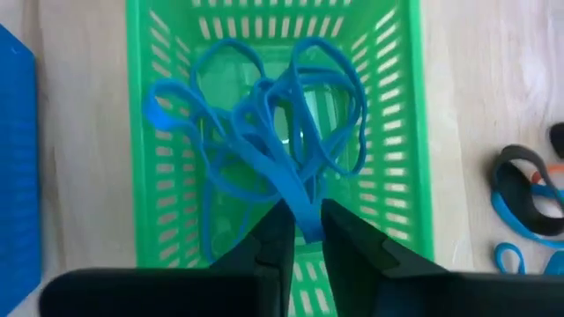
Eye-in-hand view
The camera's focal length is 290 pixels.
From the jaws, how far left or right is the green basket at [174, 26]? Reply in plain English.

Looks like 62 mm left.

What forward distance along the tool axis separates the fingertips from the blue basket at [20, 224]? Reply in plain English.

The blue basket at [20, 224]: 19 mm.

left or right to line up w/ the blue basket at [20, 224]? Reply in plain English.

It's left for the blue basket at [20, 224].

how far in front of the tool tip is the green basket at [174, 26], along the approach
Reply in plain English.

Approx. 51 mm.

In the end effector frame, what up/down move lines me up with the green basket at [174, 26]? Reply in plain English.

Roughly 67 mm up.

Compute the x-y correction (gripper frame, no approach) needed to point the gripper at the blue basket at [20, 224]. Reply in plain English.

It's 135 mm left and 21 mm down.

